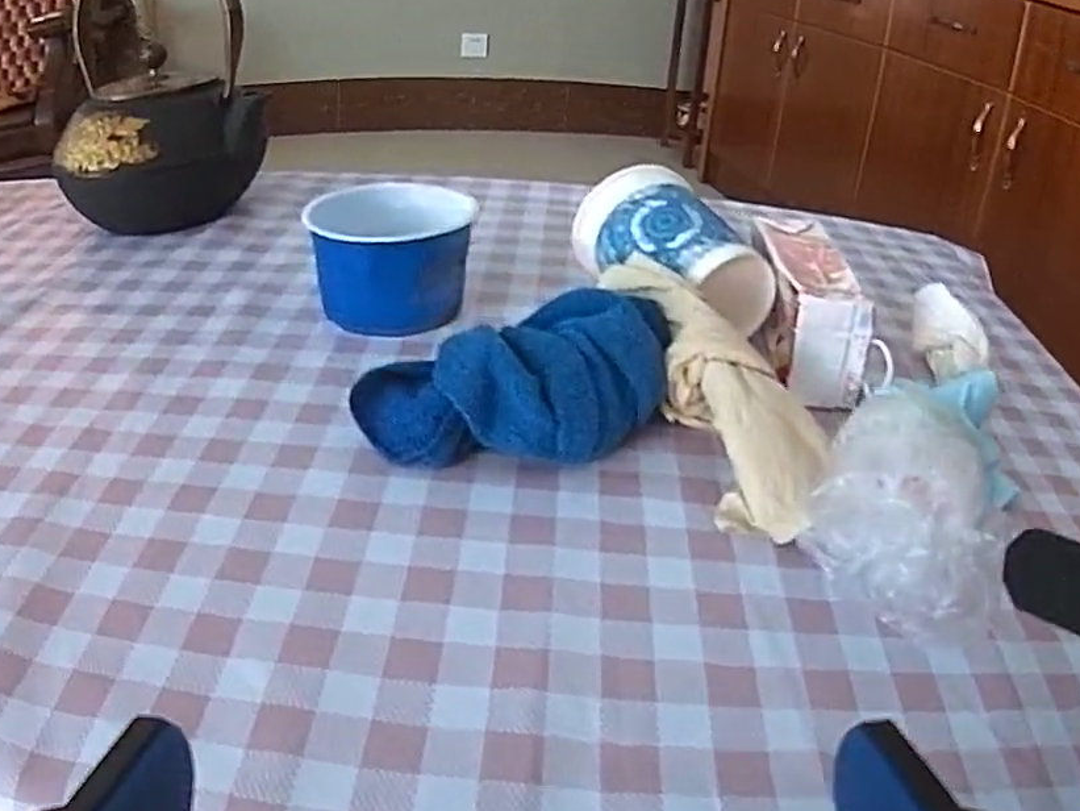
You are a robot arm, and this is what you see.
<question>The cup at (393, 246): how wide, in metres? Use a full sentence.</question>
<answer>The cup at (393, 246) measures 0.068 metres across.</answer>
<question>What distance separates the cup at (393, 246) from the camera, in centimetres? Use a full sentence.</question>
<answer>Seen from the camera, the cup at (393, 246) lies at a depth of 32.6 centimetres.</answer>
